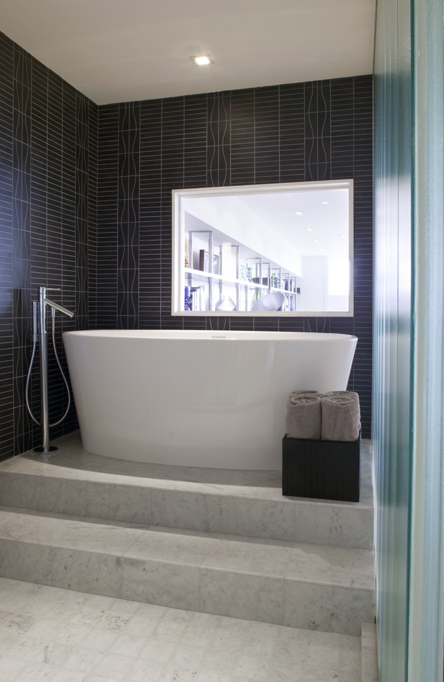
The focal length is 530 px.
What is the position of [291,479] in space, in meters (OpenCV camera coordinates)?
(0.30, 0.60, 2.28)

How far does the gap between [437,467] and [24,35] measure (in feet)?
11.1

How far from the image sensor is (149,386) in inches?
108

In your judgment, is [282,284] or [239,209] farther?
[282,284]

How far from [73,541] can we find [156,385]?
850 millimetres

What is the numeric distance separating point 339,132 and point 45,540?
120 inches

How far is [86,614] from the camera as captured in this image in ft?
6.51

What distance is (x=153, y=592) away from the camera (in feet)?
6.76

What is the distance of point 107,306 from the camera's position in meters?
4.07

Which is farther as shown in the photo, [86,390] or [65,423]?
[65,423]

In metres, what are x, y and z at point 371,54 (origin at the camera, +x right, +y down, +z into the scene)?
(0.91, -1.75, 3.22)

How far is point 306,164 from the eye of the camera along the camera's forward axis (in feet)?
11.9

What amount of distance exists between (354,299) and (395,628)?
9.38ft

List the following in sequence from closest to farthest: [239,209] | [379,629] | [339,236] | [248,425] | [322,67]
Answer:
[379,629] → [248,425] → [322,67] → [239,209] → [339,236]

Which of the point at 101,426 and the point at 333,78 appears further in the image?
the point at 333,78

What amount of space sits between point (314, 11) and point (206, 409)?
2176mm

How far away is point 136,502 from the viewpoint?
242cm

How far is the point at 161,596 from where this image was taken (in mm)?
2055

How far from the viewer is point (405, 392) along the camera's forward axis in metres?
0.72

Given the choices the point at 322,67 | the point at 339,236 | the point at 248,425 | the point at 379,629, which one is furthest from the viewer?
the point at 339,236

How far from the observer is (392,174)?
102 centimetres

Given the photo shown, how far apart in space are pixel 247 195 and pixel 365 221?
36.1 inches

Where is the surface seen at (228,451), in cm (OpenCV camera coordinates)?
(3, 57, 272)
